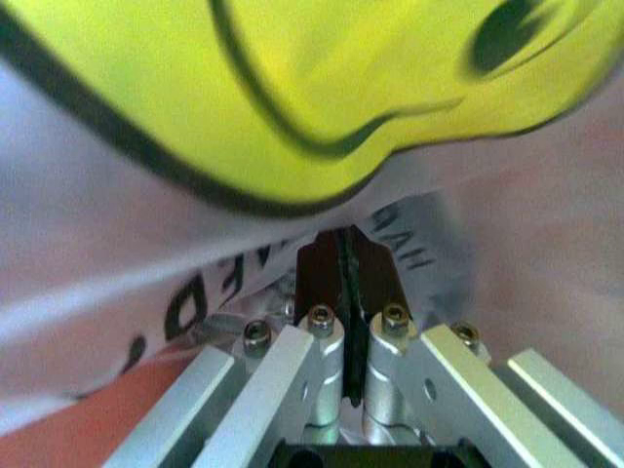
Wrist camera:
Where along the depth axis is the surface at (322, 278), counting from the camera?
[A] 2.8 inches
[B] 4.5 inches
B
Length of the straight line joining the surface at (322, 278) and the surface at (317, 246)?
0.7 inches.
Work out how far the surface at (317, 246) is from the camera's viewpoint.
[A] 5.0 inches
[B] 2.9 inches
A
